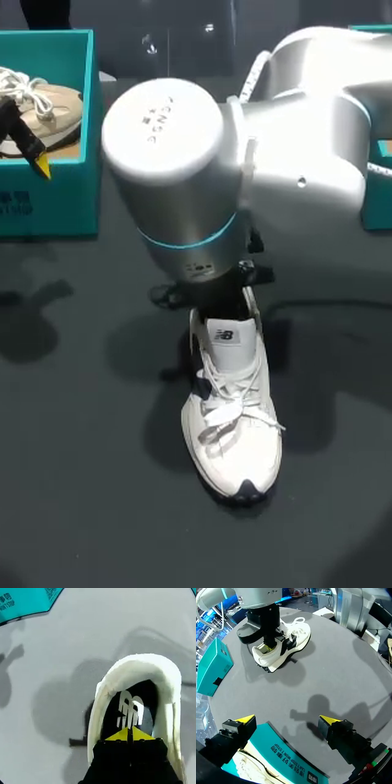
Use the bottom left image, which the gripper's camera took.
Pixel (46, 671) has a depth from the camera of 187 mm.
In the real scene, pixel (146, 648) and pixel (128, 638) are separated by 35 mm, point to point.
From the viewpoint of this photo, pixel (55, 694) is 180 mm away.
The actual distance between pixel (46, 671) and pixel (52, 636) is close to 69 mm.
